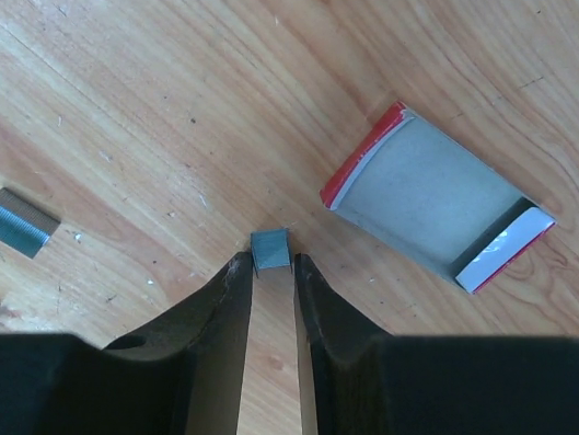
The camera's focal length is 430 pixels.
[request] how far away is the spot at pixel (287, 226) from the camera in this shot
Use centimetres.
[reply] Depth: 14.6cm.
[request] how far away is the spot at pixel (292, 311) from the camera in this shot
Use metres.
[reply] Estimated at 0.167m.
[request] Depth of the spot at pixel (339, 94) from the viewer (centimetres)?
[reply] Roughly 12.3cm from the viewpoint.
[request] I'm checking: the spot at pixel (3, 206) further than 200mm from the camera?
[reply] No.
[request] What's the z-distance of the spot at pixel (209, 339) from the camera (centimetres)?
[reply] The depth is 8.2cm.
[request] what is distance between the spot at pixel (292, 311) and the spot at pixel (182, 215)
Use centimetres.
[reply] It comes to 5.8cm.
